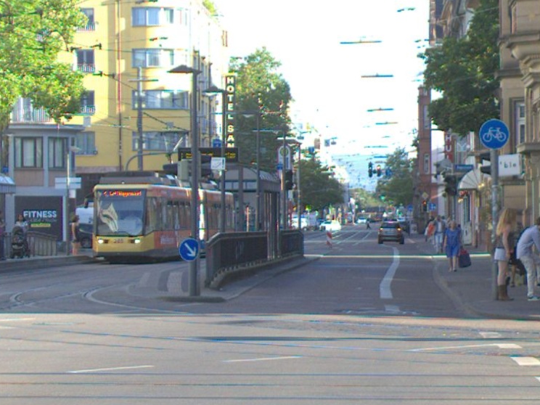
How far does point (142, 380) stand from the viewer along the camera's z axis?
22518mm

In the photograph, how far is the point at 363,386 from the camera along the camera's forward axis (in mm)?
21702

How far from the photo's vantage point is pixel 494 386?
21586 mm

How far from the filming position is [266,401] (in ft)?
65.8

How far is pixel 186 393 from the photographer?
821 inches

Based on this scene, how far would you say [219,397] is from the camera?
2067 cm
